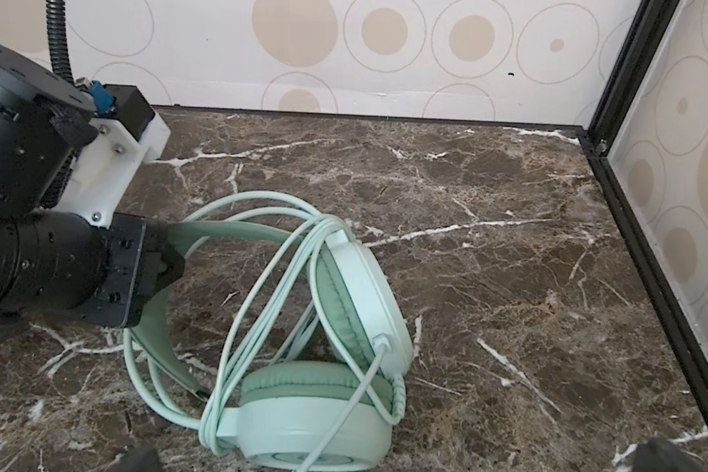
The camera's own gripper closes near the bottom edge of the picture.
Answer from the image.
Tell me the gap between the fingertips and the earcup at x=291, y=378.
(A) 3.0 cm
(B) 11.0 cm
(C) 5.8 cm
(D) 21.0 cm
(D)
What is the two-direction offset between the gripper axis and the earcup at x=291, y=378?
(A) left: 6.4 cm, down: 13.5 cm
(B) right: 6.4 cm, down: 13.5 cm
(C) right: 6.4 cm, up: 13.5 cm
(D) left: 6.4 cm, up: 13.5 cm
(A)
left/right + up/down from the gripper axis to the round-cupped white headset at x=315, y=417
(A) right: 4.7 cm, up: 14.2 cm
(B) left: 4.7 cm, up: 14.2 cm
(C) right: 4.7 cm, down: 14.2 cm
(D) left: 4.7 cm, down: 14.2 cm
(D)
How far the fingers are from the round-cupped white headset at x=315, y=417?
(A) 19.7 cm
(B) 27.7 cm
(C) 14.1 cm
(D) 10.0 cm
(A)
